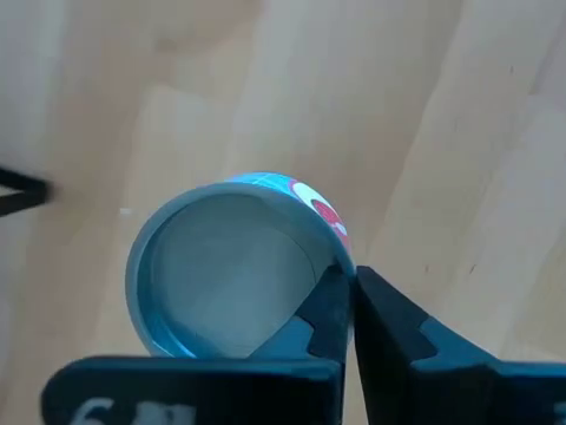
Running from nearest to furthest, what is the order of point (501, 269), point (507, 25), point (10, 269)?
point (507, 25) → point (501, 269) → point (10, 269)

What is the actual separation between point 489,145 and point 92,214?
0.22 meters

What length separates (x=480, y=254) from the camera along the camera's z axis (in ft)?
0.66

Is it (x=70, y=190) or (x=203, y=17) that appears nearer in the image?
(x=203, y=17)

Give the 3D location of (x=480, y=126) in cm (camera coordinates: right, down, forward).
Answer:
(10.1, -4.4, 18.7)

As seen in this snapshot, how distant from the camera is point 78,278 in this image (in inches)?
9.18

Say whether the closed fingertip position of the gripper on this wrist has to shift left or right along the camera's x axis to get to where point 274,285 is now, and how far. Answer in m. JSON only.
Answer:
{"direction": "left", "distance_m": 0.021}

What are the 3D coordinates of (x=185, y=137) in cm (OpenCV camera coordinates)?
(-5.1, -4.0, 20.6)

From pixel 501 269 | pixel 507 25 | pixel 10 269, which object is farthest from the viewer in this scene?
pixel 10 269

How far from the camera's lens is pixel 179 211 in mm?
117

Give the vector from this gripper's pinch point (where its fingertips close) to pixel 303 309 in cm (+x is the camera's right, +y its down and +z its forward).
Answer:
(-1.4, -0.1, -3.3)

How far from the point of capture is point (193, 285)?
121 millimetres

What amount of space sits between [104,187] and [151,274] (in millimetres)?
117

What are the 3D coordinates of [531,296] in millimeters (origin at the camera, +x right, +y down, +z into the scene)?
(141, 48, 204)

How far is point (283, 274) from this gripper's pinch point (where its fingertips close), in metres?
0.02

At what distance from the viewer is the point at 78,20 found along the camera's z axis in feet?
0.65

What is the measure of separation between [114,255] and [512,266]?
225mm

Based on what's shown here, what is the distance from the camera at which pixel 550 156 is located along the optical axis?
0.611 ft

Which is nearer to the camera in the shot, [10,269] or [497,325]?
[497,325]

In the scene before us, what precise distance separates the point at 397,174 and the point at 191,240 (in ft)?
0.40

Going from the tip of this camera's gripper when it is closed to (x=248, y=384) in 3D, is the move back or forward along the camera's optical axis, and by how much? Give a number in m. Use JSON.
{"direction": "back", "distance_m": 0.073}

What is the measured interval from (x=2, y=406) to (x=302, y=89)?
279 millimetres

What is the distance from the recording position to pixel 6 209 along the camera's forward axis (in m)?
0.20

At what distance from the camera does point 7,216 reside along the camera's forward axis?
0.23 meters

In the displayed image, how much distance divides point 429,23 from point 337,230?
0.443 feet

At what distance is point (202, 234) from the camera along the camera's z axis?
11.8 cm
